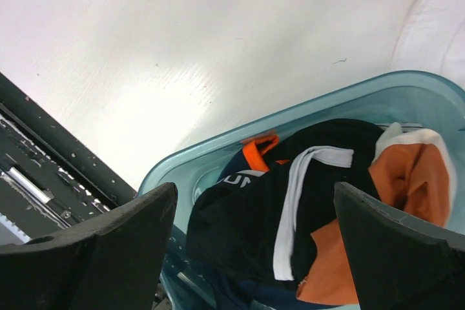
### Is the claim 'the white cloth at <335, 156> is not on the left side of the photo' correct?
Yes

### If the photo were rotated 360 degrees, which side would the white cloth at <335, 156> end up on, right or left?
Right

